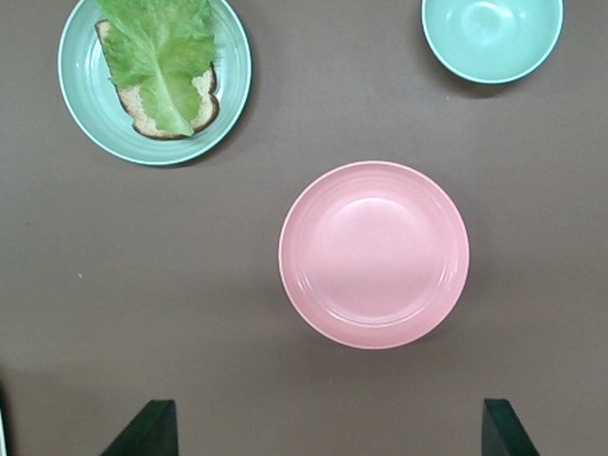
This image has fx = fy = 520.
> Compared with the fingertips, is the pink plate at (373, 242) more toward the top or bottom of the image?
The pink plate at (373, 242) is closer to the top edge than the fingertips.
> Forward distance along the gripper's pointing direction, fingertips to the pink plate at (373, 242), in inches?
Approx. 16 inches.
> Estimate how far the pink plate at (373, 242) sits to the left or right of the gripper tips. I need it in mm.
Probably 20 millimeters right.
